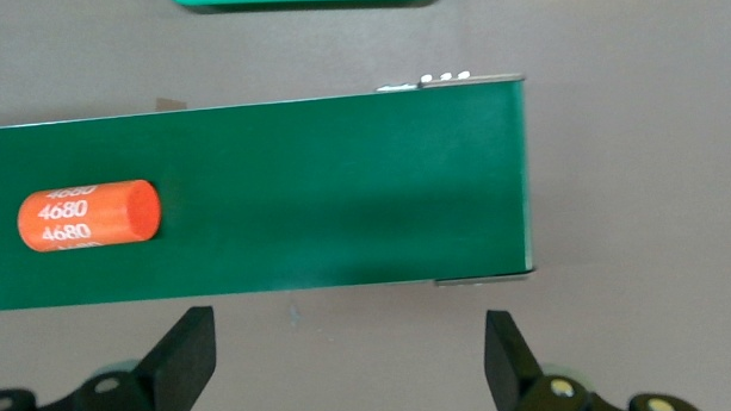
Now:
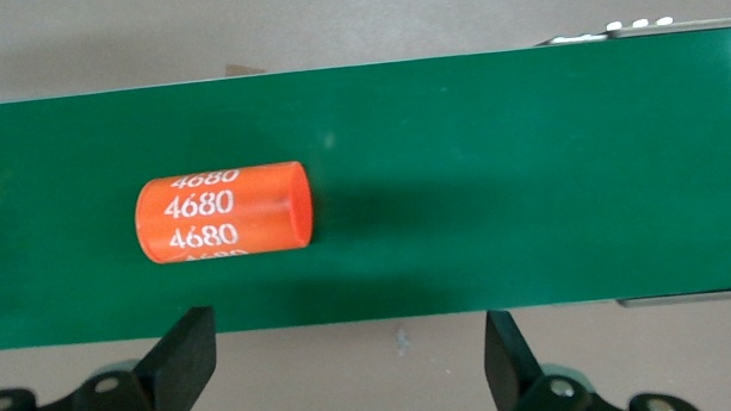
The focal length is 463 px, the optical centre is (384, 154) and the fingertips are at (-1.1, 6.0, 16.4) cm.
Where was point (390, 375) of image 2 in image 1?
[285, 342]
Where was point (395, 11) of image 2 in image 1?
[284, 59]
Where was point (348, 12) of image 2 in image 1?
[249, 59]
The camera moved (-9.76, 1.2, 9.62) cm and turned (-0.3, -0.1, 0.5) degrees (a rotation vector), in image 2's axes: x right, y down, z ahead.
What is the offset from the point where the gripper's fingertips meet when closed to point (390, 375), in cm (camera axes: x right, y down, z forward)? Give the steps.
Match in image 1: (285, 342)
Lens distortion: small
With the camera's turn undone = (285, 342) rotated by (0.3, 0.1, -0.5) degrees = (288, 340)
Shift in x = 288 − 390 = -102 px
Pixels from centre = 288 − 384 = -96 px
Depth = (focal length × move right − pixels from centre × move ahead) ÷ shift = (463 × (-9.76) − (-96) × 9.62) ÷ (-102) = (-4518.88 − (-923.52)) ÷ (-102) = -3595.36 ÷ (-102) = 35.2 cm
Right of the camera ≈ 0.4 cm
Down from the camera ≈ 17.0 cm
Offset = (right, down, depth) − fingertips = (0.4, 17.0, 35.2) − (-1.1, 6.0, 16.4) = (1.5, 11.0, 18.8) cm
Between the fingers? no
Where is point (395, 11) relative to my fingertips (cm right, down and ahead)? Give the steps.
Match in image 1: (284, 59)
Lens distortion: small
With the camera's turn undone = (284, 59) rotated by (0.3, 0.1, -0.5) degrees = (284, 57)
Shift in x = 284 − 395 = -111 px
Pixels from centre = 284 − 384 = -100 px
Depth = (focal length × move right − pixels from centre × move ahead) ÷ shift = (463 × (-9.76) − (-100) × 9.62) ÷ (-111) = (-4518.88 − (-962)) ÷ (-111) = -3556.88 ÷ (-111) = 32.0 cm
Right of the camera = (x − centre x) × depth ÷ focal length = (395 − 384) × 32.0 ÷ 463 = 0.8 cm
Down from the camera = (y − centre y) × depth ÷ focal length = (11 − 154) × 32.0 ÷ 463 = -9.9 cm
Offset = (right, down, depth) − fingertips = (0.8, -9.9, 32.0) − (-1.1, 6.0, 16.4) = (1.9, -15.9, 15.6) cm
Between the fingers? no
